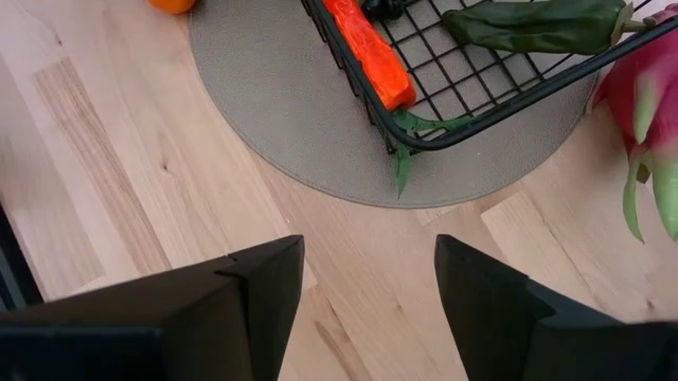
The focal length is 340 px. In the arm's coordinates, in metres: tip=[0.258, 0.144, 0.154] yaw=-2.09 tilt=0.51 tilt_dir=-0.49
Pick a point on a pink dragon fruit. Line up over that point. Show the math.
Pink dragon fruit: pixel (639, 86)
Where the gripper would land: (353, 246)
Offset right in the image ≈ 0.208 m
Offset up in the image ≈ 0.115 m
Image right, in the arm's axes = (cos(yaw), sin(yaw)) = (cos(-2.09), sin(-2.09)) = (-0.496, -0.868)
Image up, in the arm's axes = (-sin(yaw), cos(yaw)) = (0.868, -0.496)
Move = offset right * image right + offset up * image up = 0.208 * (-0.496, -0.868) + 0.115 * (0.868, -0.496) = (-0.003, -0.238) m
Goal = tip + move = (0.258, 0.144) + (-0.003, -0.238) = (0.255, -0.094) m
Length of the move = sqrt((-0.003)^2 + (-0.238)^2) = 0.238 m
Lined up before the move (within 0.02 m)? 0.238 >= 0.02, so no
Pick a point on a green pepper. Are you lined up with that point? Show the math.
Green pepper: pixel (577, 26)
Where the gripper would land: (353, 246)
Offset right in the image ≈ 0.159 m
Offset up in the image ≈ 0.154 m
Image right, in the arm's axes = (cos(yaw), sin(yaw)) = (cos(-2.09), sin(-2.09)) = (-0.496, -0.868)
Image up, in the arm's axes = (-sin(yaw), cos(yaw)) = (0.868, -0.496)
Move = offset right * image right + offset up * image up = 0.159 * (-0.496, -0.868) + 0.154 * (0.868, -0.496) = (0.055, -0.214) m
Goal = tip + move = (0.258, 0.144) + (0.055, -0.214) = (0.313, -0.070) m
Length of the move = sqrt(0.055^2 + (-0.214)^2) = 0.221 m
Lined up (within 0.02 m)? 0.221 >= 0.02, so no
